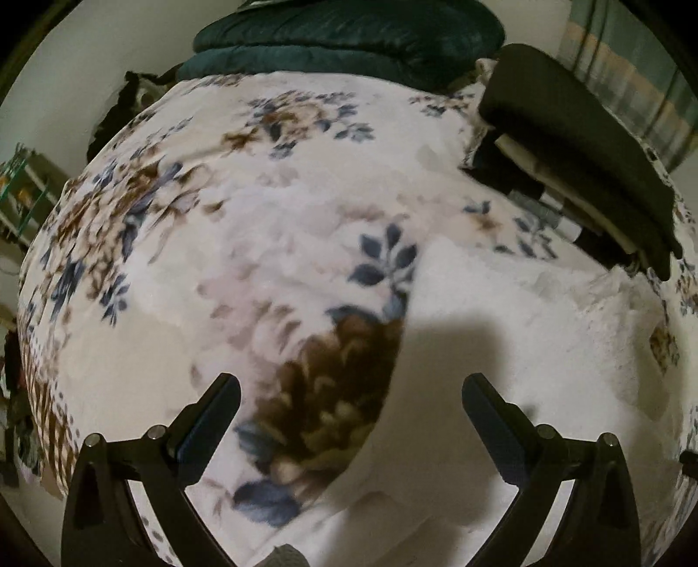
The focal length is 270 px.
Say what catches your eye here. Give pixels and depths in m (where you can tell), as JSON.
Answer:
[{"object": "fluffy white garment", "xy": [523, 340], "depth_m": 0.175}, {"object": "floral bedspread", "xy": [217, 244], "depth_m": 0.214}, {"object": "dark green duvet", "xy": [349, 34]}, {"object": "shelf rack", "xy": [22, 192]}]

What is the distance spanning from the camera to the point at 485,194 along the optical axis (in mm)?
241

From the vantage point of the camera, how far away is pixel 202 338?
17.7 cm

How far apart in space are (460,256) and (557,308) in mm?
105

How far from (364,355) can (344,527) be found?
4.72 inches

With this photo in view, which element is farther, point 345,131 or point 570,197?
point 345,131

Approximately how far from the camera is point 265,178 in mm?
245

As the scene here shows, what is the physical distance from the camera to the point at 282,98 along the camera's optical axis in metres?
0.325

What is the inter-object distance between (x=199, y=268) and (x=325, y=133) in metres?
0.211

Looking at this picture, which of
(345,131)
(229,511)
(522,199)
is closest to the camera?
(229,511)

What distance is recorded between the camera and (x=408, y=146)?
0.879 ft

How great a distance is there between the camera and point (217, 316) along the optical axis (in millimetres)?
187

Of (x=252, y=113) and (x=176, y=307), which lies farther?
(x=252, y=113)

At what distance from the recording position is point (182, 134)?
305mm

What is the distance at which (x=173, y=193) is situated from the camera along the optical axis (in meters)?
0.246

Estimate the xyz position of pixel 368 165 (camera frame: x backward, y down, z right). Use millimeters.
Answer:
(-252, -137, 16)

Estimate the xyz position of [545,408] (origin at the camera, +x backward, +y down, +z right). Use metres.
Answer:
(-0.154, 0.085, 0.149)

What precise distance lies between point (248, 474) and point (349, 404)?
8.7 cm
